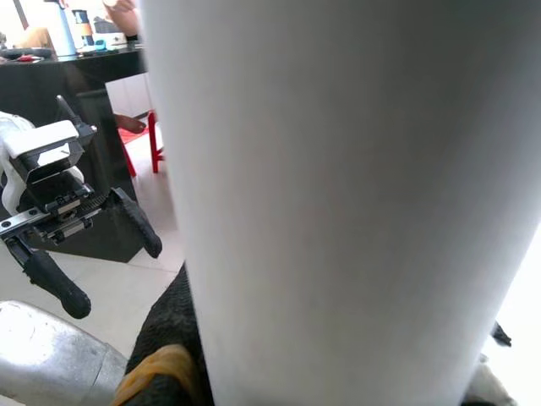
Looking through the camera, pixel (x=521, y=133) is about 4.5 cm away.
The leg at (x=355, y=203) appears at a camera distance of 4.9 cm.
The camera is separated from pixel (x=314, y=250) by 5.2 cm.
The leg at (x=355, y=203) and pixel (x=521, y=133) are 2.3 cm apart.
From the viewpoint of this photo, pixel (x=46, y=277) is 24.5 cm away.
